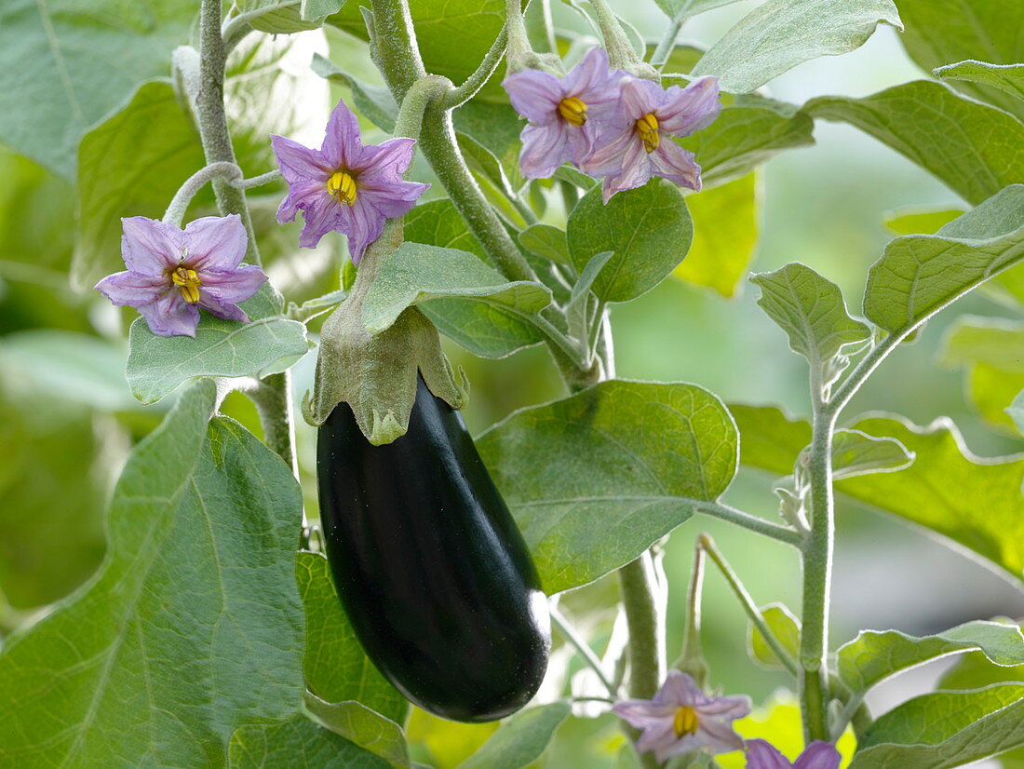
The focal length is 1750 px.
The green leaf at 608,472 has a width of 71 millimeters.
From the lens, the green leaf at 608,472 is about 735 millimeters away.
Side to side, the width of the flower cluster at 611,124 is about 68 millimeters.
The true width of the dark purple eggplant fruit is 70 millimeters.
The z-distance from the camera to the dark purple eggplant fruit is 647 millimeters.
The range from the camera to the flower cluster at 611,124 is 626 millimeters.
